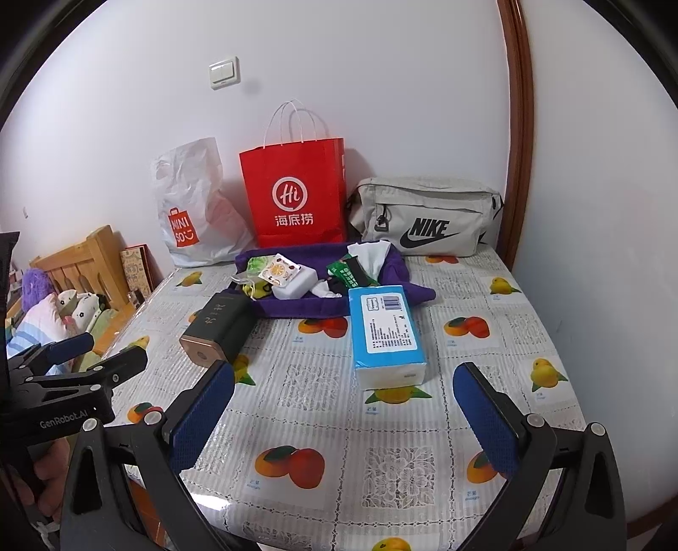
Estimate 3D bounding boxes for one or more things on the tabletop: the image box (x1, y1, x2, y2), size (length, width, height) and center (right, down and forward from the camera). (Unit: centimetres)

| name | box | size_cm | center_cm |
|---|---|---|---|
| blue and white box | [349, 285, 426, 390] | [14.9, 8.7, 6.1] | [6.2, 8.9, 36.5] |

